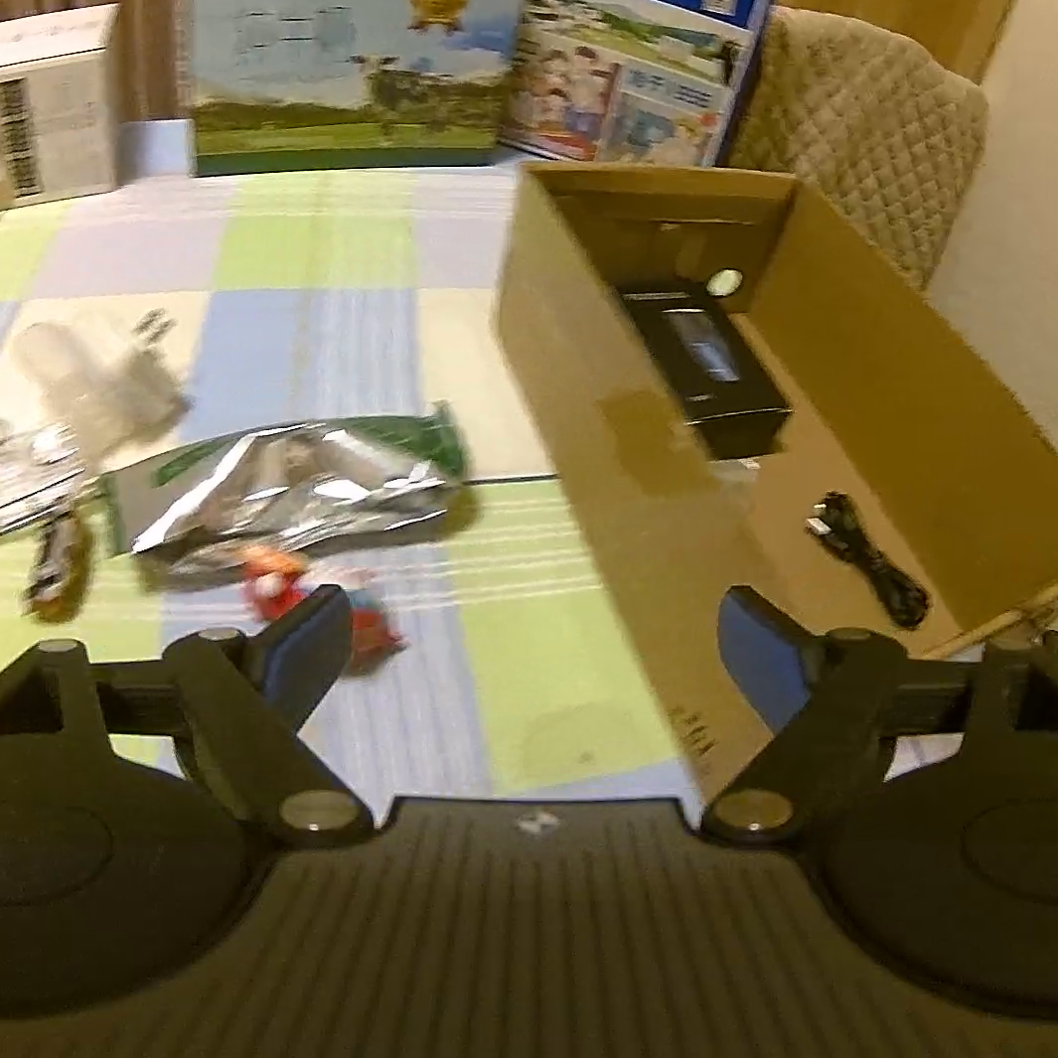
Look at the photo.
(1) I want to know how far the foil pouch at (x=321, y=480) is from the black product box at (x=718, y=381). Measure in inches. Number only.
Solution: 9.2
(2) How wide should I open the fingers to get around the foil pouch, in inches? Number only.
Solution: 2.4
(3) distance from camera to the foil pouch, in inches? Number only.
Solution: 13.9
